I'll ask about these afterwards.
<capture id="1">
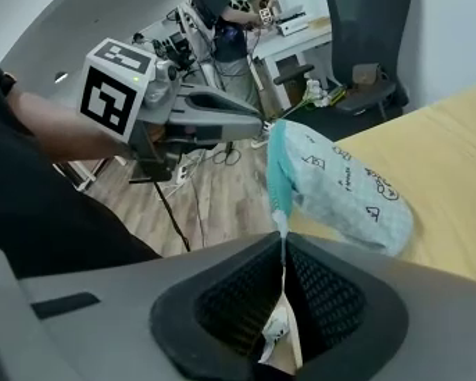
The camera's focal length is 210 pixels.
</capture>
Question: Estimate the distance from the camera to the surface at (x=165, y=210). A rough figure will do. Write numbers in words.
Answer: one thousand eight hundred fifty-three millimetres

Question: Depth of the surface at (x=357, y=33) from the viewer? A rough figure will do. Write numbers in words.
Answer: six hundred sixty-seven millimetres

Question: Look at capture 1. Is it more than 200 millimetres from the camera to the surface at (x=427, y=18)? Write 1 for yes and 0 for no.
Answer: 1

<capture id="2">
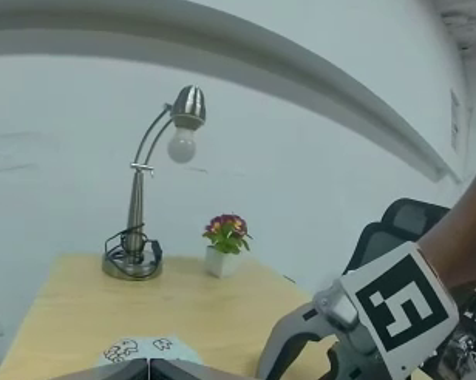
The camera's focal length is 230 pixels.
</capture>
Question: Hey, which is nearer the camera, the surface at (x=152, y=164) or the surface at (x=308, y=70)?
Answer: the surface at (x=152, y=164)

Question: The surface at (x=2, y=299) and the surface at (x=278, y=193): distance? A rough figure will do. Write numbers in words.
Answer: one thousand one hundred ninety-nine millimetres

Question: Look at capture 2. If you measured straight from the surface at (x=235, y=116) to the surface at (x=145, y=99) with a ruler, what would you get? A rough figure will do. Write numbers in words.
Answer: three hundred forty-one millimetres

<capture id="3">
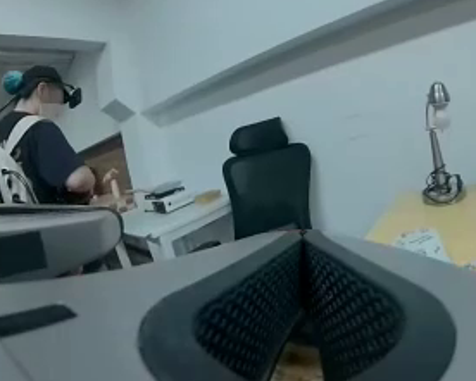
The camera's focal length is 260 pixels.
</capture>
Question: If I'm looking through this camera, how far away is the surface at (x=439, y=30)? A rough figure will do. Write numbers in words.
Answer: six hundred eighty-three millimetres

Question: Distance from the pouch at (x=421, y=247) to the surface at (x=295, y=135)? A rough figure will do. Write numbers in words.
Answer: nine hundred seventy-nine millimetres

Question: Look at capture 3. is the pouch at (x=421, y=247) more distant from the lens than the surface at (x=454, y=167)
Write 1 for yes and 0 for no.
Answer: 0

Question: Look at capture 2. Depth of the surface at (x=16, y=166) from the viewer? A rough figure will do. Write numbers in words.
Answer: five hundred three millimetres

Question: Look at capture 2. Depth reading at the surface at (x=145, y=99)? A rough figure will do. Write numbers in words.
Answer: seven hundred twenty-six millimetres

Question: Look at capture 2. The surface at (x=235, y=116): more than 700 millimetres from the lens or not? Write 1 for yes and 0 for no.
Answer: 1

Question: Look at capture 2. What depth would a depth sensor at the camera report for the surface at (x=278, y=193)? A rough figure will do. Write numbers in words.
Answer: one thousand seventy-nine millimetres

